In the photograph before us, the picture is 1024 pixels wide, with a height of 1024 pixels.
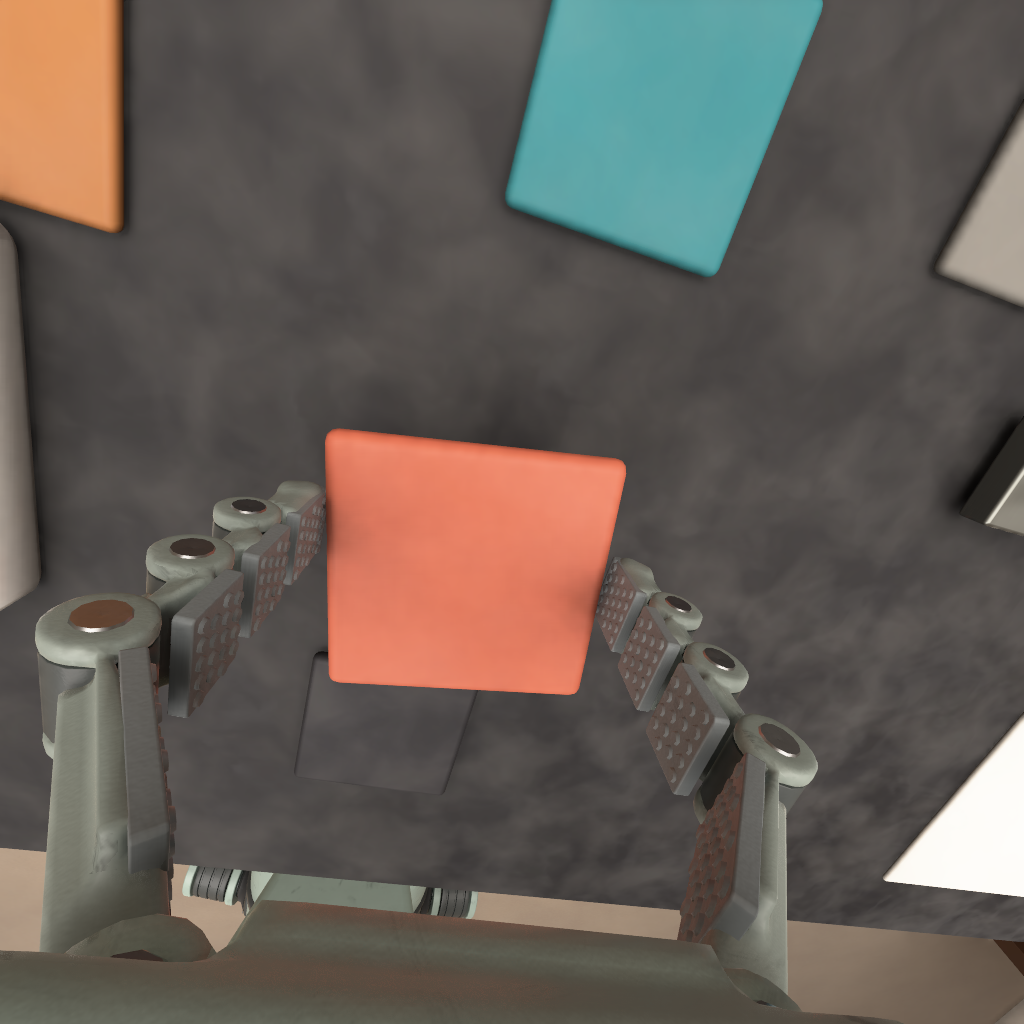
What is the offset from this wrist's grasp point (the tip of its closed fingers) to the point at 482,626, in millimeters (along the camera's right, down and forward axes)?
(3, 21, 11)

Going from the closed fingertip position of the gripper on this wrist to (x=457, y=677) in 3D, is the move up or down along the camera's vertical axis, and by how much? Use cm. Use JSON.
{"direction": "down", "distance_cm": 4.1}

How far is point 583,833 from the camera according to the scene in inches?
12.78

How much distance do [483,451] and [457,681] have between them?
0.083 m

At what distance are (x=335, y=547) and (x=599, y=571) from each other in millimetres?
84

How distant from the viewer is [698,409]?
0.218 m

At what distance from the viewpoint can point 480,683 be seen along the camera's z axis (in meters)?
0.168

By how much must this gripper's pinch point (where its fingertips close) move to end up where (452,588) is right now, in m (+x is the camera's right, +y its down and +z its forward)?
(-0.006, 0.007, 0.005)

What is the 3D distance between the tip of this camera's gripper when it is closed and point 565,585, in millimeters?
32

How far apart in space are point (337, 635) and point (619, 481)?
0.104m

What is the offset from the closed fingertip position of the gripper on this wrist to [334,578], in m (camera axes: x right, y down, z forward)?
(-0.043, 0.004, 0.001)

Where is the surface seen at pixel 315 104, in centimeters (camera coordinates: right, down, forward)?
(-6.9, -14.3, 16.6)

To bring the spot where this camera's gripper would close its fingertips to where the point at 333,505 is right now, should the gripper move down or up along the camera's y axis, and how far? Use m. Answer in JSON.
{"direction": "up", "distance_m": 0.019}

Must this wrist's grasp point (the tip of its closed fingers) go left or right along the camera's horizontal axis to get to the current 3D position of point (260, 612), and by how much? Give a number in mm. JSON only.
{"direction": "left", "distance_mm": 45}

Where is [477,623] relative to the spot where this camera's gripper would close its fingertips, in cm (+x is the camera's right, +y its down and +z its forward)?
(0.2, 2.0, 1.1)

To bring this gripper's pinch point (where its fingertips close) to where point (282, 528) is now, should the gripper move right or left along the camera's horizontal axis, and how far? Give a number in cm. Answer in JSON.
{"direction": "left", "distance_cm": 4.3}

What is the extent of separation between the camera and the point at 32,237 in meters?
0.174

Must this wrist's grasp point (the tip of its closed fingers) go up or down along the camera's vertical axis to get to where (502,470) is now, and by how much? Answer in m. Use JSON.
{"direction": "up", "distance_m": 0.029}

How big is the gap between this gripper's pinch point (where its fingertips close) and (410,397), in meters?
0.094

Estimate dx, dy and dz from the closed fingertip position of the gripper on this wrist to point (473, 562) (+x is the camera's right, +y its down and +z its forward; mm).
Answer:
(1, -1, 2)
